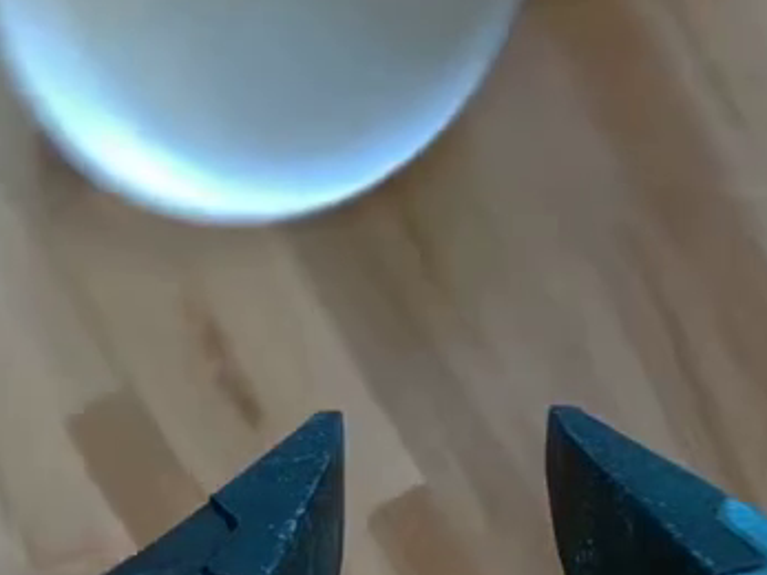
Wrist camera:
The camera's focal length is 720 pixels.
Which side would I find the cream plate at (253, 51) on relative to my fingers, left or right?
Left, judging by the image.
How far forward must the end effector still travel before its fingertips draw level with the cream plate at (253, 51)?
0.214 meters.
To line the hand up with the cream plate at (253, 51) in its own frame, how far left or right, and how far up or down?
Move the gripper 0.063 meters to the left and 0.054 meters up.
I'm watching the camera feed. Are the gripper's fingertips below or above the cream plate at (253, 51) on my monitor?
In the image, the gripper's fingertips are below the cream plate at (253, 51).
